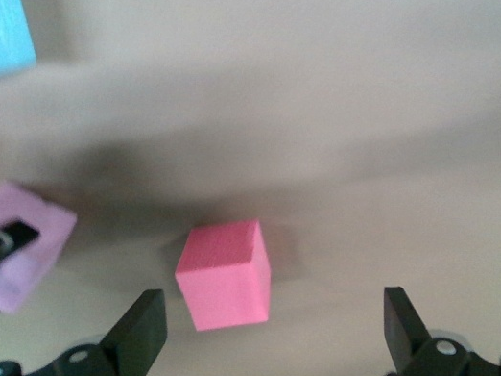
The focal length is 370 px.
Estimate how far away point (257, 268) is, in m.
0.287
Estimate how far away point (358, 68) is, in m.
0.276
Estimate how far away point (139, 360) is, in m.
0.124
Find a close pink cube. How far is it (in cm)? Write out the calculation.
Position in the image: (223, 275)
Edge pixels: (216, 226), (230, 325)
Span in the image = √((230 − 216)² + (325 − 226)²) = 100 px
Real span ≈ 7.9 cm
Distance = focal length × real span ÷ span in the image = 370 × 7.9 ÷ 100 = 29.2 cm
